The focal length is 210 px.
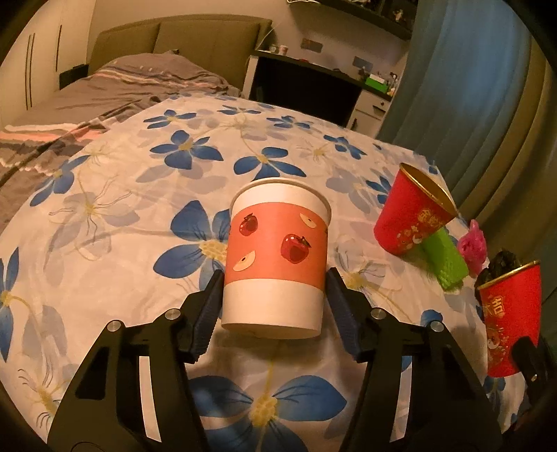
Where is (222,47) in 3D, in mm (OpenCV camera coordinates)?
(-386, -1265, 1110)

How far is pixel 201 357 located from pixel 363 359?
0.092 metres

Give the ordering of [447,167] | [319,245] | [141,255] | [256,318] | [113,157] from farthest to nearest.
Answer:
[447,167], [113,157], [141,255], [319,245], [256,318]

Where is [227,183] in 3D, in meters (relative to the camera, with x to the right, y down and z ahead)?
(-0.052, -0.041, 0.223)

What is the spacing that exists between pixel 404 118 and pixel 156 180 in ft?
3.996

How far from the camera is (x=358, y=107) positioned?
114.0cm

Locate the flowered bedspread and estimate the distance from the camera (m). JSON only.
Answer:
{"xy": [122, 194], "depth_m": 0.173}

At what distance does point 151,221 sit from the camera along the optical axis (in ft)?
0.532

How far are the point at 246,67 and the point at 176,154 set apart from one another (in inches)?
46.89

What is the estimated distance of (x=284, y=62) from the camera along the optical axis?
1.167 metres

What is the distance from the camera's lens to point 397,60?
4.007 ft

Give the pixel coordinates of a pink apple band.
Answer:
(275, 250)

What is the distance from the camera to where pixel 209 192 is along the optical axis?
0.674ft

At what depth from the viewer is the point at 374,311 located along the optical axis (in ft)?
0.248

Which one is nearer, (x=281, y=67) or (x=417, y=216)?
(x=417, y=216)

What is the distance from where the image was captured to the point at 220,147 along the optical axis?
0.909 ft

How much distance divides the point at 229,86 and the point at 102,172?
1.253m

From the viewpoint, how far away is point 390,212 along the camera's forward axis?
200 mm

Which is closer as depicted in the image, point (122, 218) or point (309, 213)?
point (309, 213)
